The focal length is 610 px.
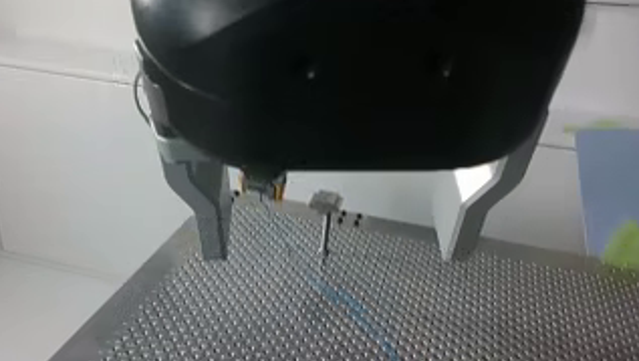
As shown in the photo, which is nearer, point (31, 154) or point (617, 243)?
point (617, 243)

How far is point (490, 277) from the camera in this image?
3.192 feet

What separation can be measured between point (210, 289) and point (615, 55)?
1.18 m

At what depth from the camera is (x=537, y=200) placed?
146.0 centimetres

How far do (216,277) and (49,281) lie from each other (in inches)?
51.89

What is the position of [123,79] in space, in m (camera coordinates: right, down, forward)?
(-0.536, -0.276, 1.679)

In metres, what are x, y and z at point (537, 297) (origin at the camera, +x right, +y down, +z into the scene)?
(0.327, 0.177, 0.932)

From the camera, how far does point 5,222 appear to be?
202.2 centimetres

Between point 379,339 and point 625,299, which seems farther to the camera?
point 625,299

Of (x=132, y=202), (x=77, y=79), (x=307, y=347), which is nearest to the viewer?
(x=307, y=347)

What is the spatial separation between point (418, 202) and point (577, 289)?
529 mm

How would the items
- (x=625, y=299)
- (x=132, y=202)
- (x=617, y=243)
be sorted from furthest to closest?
1. (x=132, y=202)
2. (x=617, y=243)
3. (x=625, y=299)

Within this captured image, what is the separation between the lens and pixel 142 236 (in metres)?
1.89

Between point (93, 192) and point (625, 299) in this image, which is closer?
point (625, 299)

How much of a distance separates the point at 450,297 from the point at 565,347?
0.547 ft

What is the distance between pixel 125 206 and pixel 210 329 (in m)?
1.16

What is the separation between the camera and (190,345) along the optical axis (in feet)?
2.50

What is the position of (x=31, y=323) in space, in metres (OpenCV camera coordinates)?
(-0.867, 0.430, 1.787)

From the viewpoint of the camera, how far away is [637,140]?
1.37 metres

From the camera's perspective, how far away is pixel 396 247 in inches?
40.66

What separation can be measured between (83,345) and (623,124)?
135.1cm

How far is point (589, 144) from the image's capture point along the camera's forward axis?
138.4 centimetres

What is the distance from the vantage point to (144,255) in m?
1.92
